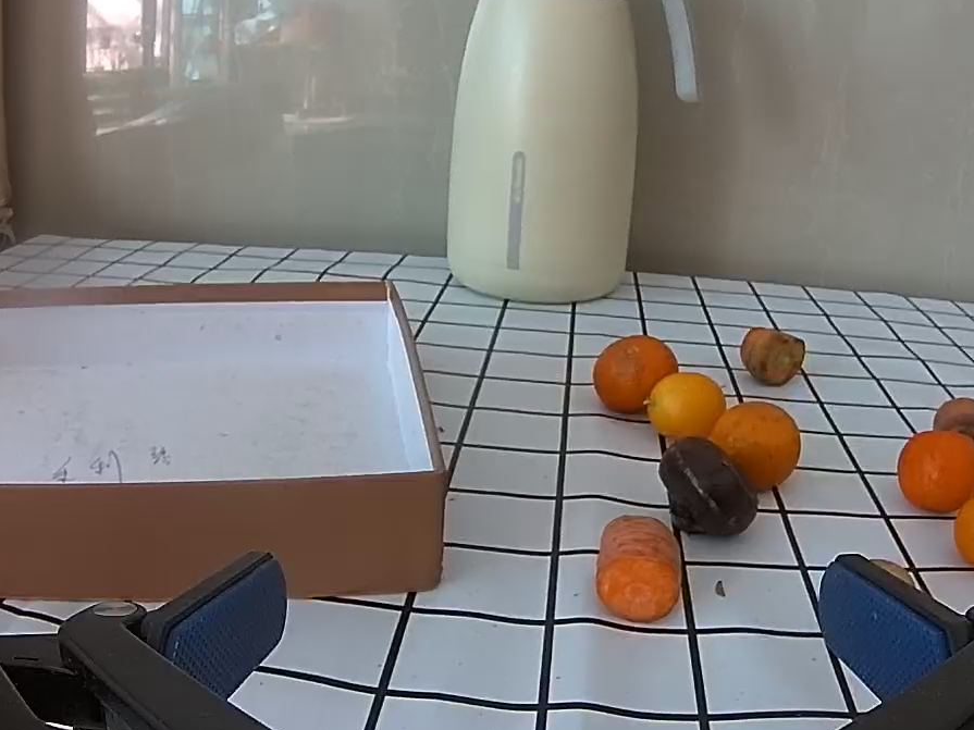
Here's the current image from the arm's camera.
How far away from the viewer does the carrot chunk sit? Use m.
=> 0.25 meters
How far should the jaws open to grab the dark round fruit? Use m.
=> 0.03 meters
Please estimate how far the dark round fruit at (706, 473) lies from the cream thermos jug at (546, 114). Use m.
=> 0.31 meters
